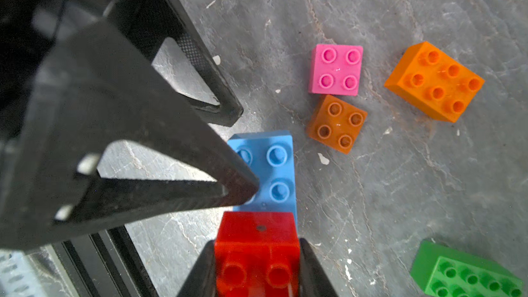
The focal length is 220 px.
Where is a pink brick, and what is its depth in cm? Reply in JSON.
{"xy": [335, 60], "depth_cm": 15.0}
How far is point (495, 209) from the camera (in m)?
0.174
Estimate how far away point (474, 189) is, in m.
0.173
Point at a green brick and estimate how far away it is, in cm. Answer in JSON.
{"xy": [453, 275], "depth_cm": 16.1}
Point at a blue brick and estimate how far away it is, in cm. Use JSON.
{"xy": [265, 149], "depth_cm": 10.3}
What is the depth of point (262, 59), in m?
0.171
